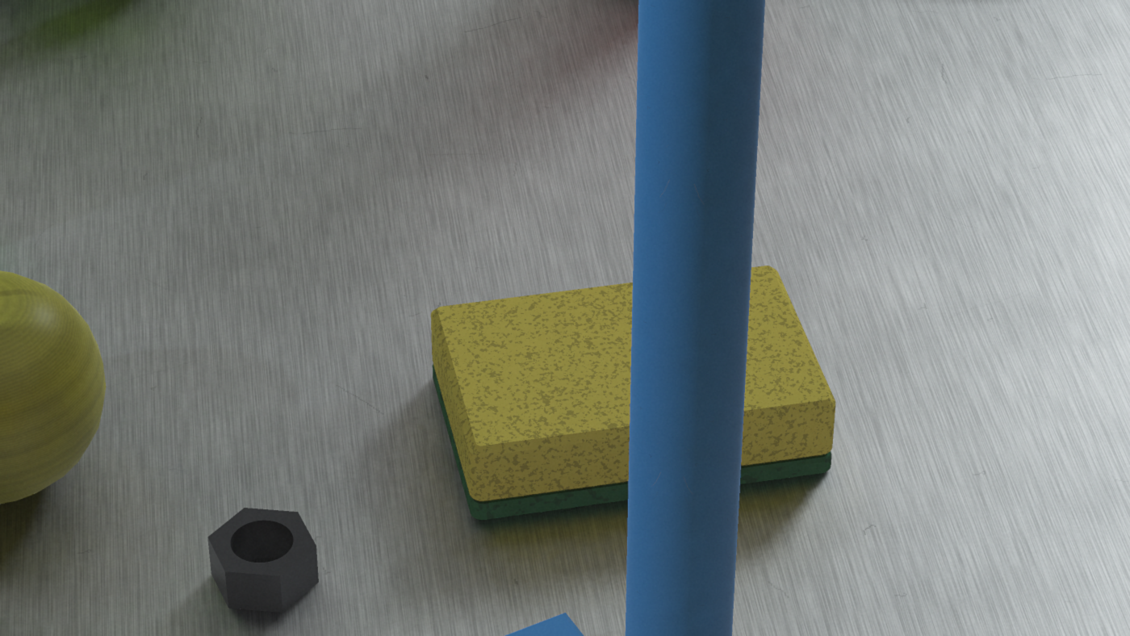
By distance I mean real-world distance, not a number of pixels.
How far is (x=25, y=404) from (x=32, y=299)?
0.032 m

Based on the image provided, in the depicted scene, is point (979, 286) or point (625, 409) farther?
point (979, 286)

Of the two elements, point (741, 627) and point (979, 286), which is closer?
point (741, 627)

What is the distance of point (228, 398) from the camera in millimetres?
851

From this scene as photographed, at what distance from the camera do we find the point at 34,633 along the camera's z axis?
774 mm

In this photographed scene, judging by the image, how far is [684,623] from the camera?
645mm

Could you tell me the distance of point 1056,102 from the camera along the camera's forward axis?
3.198ft

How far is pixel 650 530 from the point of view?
24.87 inches

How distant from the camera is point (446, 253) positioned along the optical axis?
2.977 feet

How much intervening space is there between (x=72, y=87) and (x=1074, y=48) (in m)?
0.341

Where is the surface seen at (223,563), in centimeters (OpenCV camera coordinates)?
(-9.1, 6.5, 77.5)

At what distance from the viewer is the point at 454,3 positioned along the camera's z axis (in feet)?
3.356

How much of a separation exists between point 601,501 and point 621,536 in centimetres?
1.4

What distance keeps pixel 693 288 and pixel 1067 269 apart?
33.9cm

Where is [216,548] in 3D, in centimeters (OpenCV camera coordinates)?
(-9.3, 6.2, 78.0)

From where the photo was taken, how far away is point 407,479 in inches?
32.41

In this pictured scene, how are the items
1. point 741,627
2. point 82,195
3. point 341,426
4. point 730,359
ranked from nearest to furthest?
point 730,359, point 741,627, point 341,426, point 82,195
